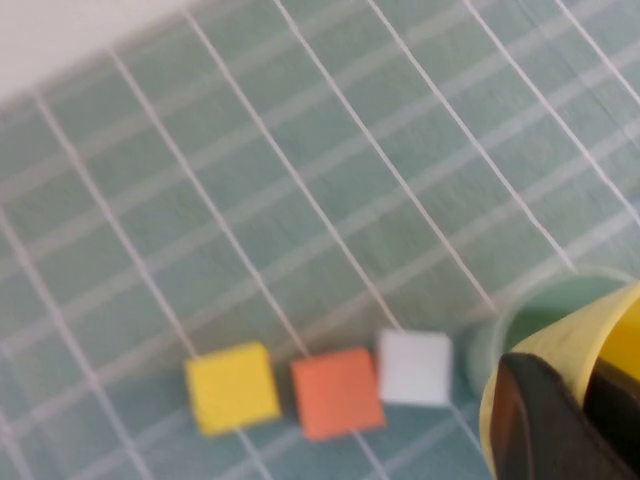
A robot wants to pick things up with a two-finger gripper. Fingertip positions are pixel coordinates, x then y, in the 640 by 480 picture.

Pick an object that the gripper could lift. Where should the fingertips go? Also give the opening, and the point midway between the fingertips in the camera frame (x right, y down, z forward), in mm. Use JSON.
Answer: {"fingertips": [[352, 322], [391, 441]], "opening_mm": 62, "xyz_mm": [26, 69, 314]}

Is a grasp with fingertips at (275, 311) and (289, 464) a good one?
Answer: No

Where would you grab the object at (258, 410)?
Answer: [[235, 314], [241, 468]]

